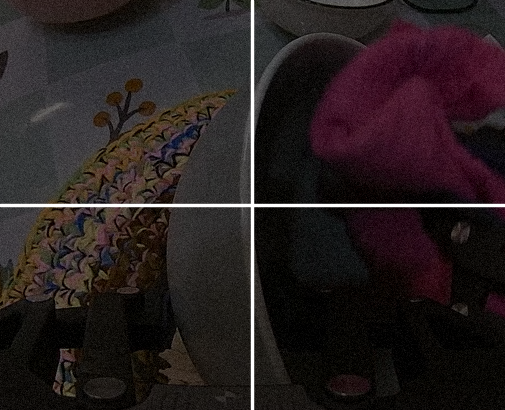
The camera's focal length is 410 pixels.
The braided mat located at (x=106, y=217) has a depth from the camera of 0.218 m.
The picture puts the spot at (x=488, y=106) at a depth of 0.134 m.
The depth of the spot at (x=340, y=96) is 0.130 m.
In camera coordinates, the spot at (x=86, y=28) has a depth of 0.290 m.
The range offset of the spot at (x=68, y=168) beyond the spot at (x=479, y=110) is 0.103 m.
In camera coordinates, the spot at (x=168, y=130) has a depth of 0.244 m.
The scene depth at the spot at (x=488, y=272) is 0.115 m.
